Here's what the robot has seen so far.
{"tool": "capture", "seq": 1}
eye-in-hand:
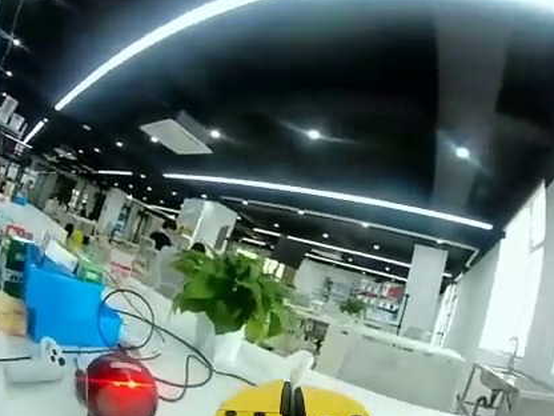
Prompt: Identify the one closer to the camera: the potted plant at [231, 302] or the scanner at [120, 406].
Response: Closer: the scanner

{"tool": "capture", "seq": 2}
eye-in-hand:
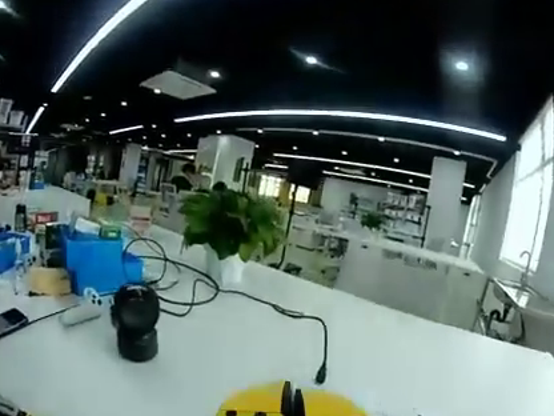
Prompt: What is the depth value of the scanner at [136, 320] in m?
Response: It's roughly 0.41 meters from the lens.

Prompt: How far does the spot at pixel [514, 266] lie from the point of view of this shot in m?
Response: Roughly 2.26 meters from the viewpoint.

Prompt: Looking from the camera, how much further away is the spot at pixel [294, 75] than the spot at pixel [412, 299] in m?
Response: By about 2.34 meters.

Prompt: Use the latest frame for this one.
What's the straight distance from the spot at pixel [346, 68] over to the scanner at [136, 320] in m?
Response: Just about 3.43 meters.

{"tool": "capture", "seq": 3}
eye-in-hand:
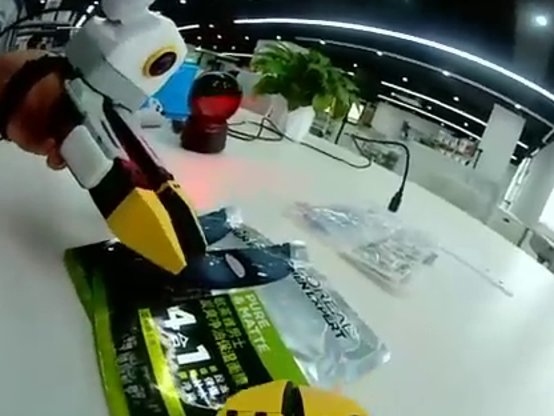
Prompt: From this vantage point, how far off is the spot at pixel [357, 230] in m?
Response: 0.32 meters, roughly.

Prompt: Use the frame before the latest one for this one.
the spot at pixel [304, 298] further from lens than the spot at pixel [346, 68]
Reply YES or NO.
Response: NO

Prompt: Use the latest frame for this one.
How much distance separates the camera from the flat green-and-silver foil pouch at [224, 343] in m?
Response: 0.13 meters.

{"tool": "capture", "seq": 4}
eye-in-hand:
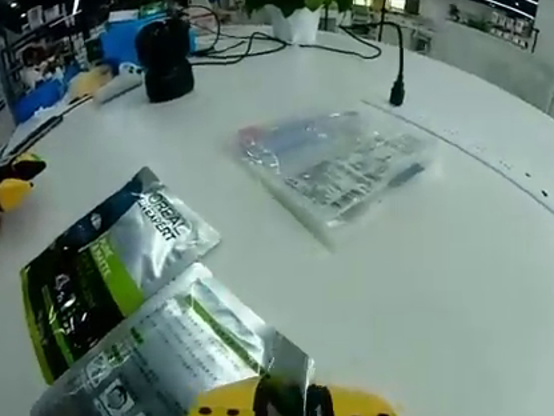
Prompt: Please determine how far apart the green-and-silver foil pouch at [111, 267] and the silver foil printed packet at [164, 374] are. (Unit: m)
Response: About 0.09 meters apart.

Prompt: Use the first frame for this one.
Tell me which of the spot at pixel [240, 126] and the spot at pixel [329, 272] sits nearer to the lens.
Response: The spot at pixel [240, 126].

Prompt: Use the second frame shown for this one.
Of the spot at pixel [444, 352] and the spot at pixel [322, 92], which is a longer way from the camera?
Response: The spot at pixel [322, 92] is further.

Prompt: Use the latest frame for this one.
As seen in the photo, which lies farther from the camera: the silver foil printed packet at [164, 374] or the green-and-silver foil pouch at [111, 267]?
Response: That would be the green-and-silver foil pouch.

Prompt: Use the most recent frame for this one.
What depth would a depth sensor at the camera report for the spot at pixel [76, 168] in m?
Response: Somewhere near 0.29 meters.

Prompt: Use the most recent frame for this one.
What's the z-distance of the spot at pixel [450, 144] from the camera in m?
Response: About 0.28 meters.

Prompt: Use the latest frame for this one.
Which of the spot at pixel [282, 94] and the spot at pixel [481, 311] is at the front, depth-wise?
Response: That would be the spot at pixel [481, 311].

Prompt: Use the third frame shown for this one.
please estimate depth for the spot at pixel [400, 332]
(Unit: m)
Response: That's 0.18 meters.

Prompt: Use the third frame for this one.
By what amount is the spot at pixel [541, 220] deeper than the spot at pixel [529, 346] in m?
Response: 2.37 meters more distance.

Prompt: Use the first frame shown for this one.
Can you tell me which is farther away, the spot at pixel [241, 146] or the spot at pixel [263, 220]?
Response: The spot at pixel [263, 220] is farther.

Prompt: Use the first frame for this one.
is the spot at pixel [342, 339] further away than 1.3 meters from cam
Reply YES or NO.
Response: YES

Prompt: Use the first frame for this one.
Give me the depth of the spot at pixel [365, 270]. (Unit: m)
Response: The camera is 4.58 meters from the spot at pixel [365, 270].

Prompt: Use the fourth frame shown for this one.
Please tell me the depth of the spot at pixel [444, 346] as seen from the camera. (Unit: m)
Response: The spot at pixel [444, 346] sits about 0.12 meters away.

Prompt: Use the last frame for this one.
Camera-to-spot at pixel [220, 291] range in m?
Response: 0.16 meters.

